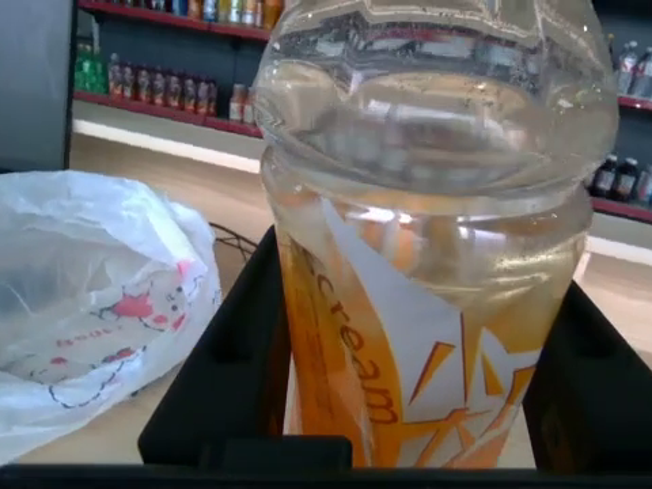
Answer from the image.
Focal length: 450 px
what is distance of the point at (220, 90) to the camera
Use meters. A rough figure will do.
The point at (220, 90) sits about 2.09 meters away.
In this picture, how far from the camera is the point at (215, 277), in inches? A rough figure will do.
That's 19 inches.
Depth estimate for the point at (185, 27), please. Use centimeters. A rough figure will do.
Roughly 202 centimeters from the viewpoint.
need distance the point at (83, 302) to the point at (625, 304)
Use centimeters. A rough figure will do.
My estimate is 69 centimeters.
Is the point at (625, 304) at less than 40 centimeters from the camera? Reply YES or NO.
NO
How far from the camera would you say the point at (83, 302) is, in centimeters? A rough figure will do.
Approximately 55 centimeters.
